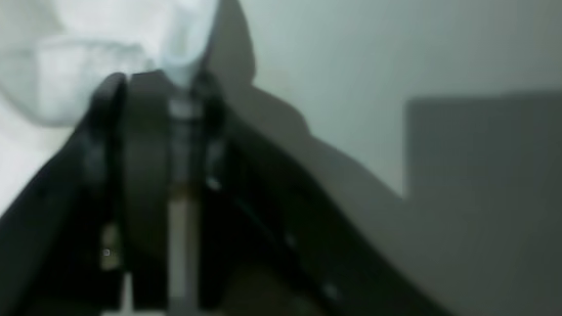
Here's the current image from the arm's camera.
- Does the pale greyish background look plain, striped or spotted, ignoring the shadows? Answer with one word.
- Plain
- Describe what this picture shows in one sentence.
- A blurry close-up shows a dark gripper-like mechanism near some white, cloth-like material, with a pale greyish surface and shadows behind it.
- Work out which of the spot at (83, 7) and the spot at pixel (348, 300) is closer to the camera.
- the spot at pixel (348, 300)
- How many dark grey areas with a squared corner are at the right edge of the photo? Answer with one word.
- One
